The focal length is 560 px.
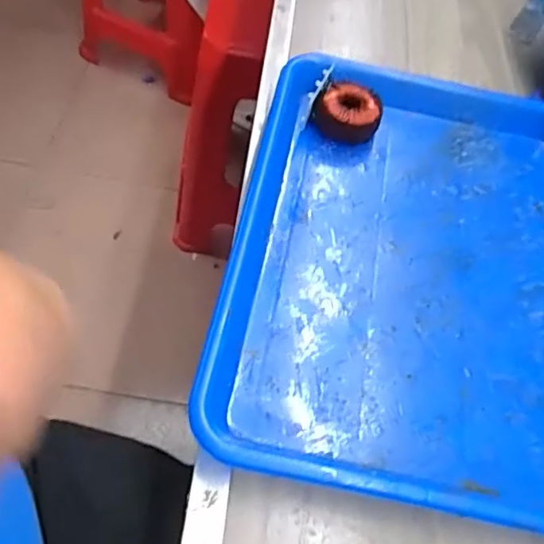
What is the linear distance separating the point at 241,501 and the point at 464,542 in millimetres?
120

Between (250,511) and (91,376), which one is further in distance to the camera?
(91,376)

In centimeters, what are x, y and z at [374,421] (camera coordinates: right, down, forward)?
(5.9, 8.6, 32.1)

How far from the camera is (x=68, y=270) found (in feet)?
3.867

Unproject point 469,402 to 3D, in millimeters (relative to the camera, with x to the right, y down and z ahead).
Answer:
(118, 78, 334)

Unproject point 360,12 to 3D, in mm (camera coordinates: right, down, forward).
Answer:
(87, -254, 546)

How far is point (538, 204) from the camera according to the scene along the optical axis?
1.393 feet

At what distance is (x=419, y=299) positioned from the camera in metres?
0.371

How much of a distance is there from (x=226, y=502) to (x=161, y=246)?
95.3cm

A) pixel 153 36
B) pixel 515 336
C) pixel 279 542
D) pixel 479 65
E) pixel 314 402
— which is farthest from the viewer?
pixel 153 36

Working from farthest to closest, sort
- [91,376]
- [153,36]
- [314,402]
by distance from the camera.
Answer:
1. [153,36]
2. [91,376]
3. [314,402]

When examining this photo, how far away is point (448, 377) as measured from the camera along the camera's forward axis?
342mm

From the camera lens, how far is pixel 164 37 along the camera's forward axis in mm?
1391

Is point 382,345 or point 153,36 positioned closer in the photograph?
point 382,345

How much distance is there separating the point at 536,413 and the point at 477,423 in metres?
0.039

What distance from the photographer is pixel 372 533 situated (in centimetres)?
29.2

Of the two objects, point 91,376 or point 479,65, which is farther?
point 91,376

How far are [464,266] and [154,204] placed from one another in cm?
97.3

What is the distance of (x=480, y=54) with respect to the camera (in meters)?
0.550

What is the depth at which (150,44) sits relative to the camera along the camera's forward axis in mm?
1432

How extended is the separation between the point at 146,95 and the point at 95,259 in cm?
55.8

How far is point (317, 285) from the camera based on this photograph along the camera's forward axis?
36.7 centimetres

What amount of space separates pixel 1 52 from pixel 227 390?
171.6 cm
